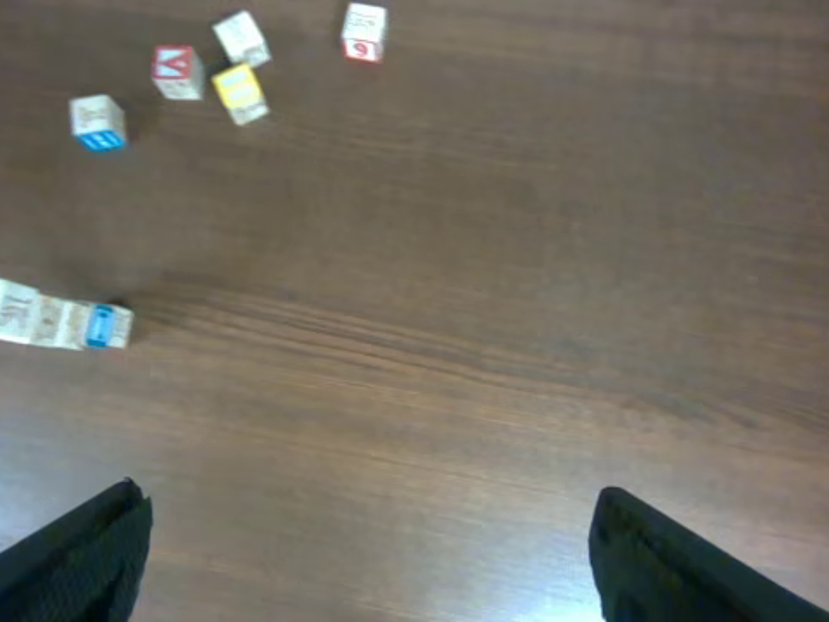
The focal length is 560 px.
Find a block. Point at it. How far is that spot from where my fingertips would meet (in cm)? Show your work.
Where the fingertips would meet: at (365, 515), depth: about 9.5 cm
Block: at (177, 66), depth: about 44.9 cm
Forward = object depth - fingertip depth = 44.9 - 9.5 = 35.4 cm
Right of the fingertips: about -15.2 cm
Down from the fingertips: about -23.0 cm
Total distance = sqrt(forward^2 + right^2 + down^2) = sqrt(35.4^2 + (-15.2)^2 + (-23.0)^2) = 44.9 cm
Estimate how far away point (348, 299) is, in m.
0.446
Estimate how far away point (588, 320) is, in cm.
43.6
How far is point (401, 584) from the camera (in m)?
0.412
